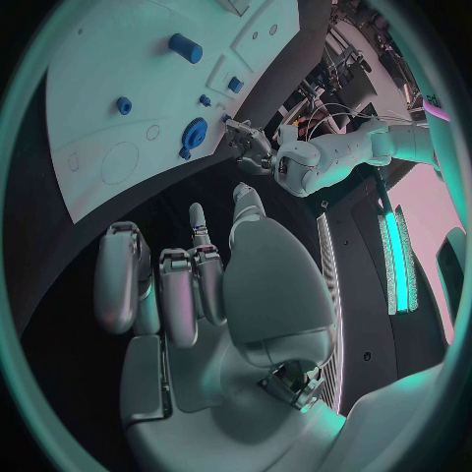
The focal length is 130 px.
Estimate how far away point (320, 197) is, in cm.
218.4
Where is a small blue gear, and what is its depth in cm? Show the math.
Pixel: (194, 135)
Edges: (183, 145), (206, 122)
Span in the image = sqrt((206 - 183)**2 + (145 - 122)**2) = 33 px
Actual span ~ 5.9 cm
Depth = focal length * actual span / span in the image = 130 * 5.9 / 33 = 23.2 cm
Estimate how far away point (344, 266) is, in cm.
129.6
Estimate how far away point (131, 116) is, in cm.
10.2
